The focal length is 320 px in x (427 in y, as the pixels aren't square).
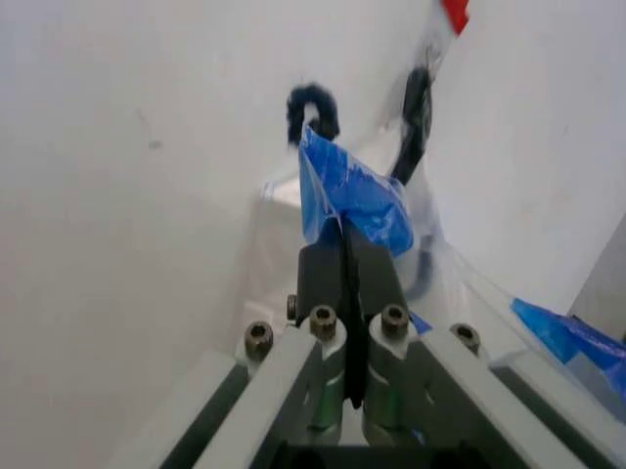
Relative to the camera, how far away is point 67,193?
0.279 m

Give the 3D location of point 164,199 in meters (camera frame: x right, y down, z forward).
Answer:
(-0.145, -0.027, 0.307)

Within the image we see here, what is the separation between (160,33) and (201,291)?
0.190 m

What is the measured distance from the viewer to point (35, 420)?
0.320 m

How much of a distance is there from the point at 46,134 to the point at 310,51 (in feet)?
0.785

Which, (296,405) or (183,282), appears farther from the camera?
(183,282)

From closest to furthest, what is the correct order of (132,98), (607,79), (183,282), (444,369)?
(444,369) < (132,98) < (183,282) < (607,79)

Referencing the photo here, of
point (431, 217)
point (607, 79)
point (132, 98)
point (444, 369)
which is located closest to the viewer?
point (444, 369)

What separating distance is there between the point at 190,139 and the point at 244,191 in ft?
0.209

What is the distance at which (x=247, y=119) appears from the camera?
12.31 inches

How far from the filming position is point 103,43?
0.846 feet

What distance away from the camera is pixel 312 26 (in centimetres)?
30.7

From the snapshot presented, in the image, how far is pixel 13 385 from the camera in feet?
1.002

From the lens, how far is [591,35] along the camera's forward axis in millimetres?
423

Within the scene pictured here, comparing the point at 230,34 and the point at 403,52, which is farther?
the point at 403,52

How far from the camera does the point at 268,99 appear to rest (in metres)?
0.314

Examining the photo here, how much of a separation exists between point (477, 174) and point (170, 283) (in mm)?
398

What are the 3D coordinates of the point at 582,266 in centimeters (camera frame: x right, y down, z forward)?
(47.8, 4.0, 56.1)

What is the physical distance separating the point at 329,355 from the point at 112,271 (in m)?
0.302

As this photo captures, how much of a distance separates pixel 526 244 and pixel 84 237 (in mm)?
590

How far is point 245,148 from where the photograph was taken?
12.56 inches

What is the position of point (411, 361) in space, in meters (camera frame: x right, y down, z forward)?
(0.024, 0.023, 0.078)

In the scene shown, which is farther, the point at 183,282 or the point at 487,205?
the point at 487,205
